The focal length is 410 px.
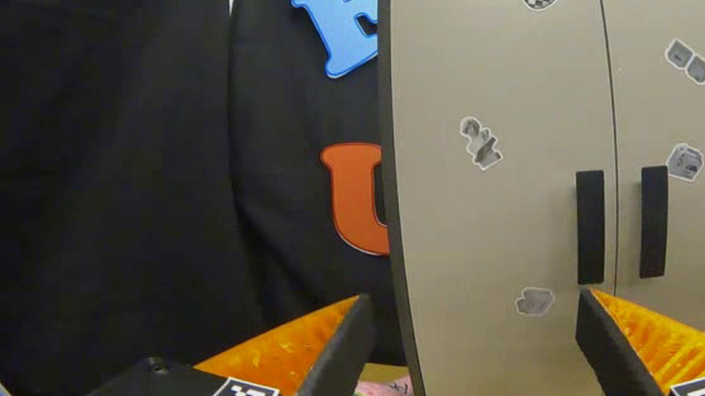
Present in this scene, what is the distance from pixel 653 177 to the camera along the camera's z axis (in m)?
0.347

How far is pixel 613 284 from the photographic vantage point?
39.6 centimetres

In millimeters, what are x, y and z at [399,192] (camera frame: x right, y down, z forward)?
(53, -6, 462)

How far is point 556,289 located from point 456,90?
11.40 inches

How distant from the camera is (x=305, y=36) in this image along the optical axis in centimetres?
92.6

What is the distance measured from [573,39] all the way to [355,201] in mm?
642

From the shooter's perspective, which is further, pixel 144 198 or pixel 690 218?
pixel 144 198

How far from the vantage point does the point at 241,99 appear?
0.971 m

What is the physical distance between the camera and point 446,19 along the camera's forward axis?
1.326 feet

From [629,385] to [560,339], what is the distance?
1.384 feet

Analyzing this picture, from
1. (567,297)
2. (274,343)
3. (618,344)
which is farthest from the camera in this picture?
(567,297)

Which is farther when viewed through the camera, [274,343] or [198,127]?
[198,127]

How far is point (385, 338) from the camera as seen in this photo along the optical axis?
96.8 cm

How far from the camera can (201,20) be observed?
0.862 meters

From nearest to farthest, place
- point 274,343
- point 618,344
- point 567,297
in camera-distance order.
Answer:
point 618,344
point 274,343
point 567,297

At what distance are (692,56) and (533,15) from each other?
20.0 centimetres

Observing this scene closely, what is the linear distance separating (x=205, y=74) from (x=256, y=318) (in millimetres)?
677

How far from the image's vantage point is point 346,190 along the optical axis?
924mm

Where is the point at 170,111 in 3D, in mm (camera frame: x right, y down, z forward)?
(-419, -188, 829)

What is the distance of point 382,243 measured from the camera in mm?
920

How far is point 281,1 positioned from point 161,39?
34.4 cm

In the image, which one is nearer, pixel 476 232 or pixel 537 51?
pixel 537 51

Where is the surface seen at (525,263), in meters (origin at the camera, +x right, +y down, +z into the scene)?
(0.192, 0.092, 0.431)
